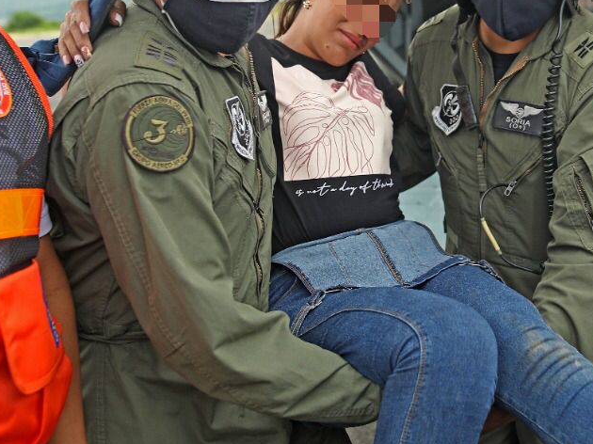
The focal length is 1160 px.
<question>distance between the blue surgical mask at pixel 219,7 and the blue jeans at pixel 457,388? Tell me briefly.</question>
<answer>Approximately 58 centimetres.</answer>
